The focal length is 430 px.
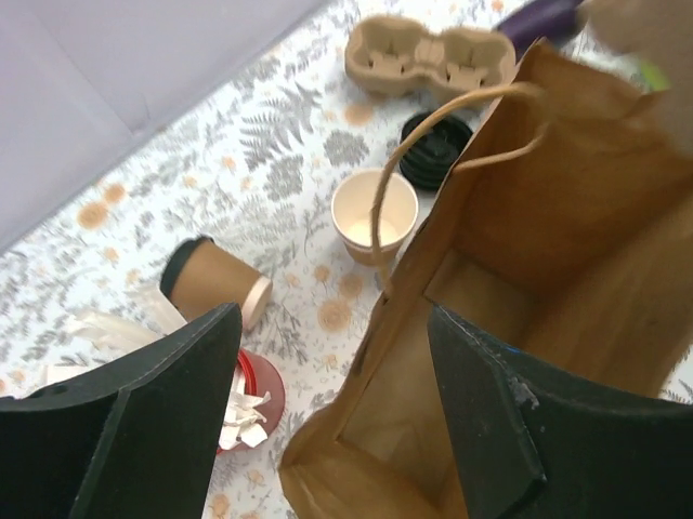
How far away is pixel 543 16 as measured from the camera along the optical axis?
0.55m

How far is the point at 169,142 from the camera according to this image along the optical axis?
600 millimetres

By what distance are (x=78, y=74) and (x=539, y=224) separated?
53.3cm

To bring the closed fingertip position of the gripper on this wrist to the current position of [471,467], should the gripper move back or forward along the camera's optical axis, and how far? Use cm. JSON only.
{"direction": "back", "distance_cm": 4.9}

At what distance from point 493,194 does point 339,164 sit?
24.8 cm

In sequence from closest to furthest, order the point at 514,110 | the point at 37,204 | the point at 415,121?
the point at 514,110 < the point at 415,121 < the point at 37,204

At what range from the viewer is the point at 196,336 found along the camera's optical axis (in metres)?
0.11

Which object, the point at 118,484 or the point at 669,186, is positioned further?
the point at 669,186

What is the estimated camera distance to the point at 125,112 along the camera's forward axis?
57.1cm

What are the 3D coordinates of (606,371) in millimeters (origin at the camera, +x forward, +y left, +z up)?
(243, -155, -62)

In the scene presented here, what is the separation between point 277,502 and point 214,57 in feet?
1.92

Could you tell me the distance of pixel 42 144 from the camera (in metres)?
0.52

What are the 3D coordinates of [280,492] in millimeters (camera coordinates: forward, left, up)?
(441, 60, -240)

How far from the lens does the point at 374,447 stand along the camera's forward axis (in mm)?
445

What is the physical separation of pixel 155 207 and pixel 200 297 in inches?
7.52

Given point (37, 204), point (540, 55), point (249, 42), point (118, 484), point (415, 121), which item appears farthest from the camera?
point (249, 42)

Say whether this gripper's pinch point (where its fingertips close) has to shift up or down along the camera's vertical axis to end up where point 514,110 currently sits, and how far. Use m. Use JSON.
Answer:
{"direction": "up", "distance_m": 0.120}

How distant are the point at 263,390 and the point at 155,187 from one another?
1.142 ft

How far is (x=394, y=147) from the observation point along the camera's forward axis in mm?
573

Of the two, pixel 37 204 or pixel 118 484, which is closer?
pixel 118 484

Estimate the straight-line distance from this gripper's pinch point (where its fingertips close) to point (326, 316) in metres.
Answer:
0.35

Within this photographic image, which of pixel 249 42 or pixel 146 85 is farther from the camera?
pixel 249 42

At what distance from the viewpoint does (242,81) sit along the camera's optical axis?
2.058 ft

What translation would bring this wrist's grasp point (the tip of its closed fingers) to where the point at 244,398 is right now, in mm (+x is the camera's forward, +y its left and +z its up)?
(128, 60, -71)

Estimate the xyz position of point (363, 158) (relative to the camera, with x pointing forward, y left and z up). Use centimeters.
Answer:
(56.9, -3.4, 14.1)

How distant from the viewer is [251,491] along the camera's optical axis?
0.44 m

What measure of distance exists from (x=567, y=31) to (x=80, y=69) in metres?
0.62
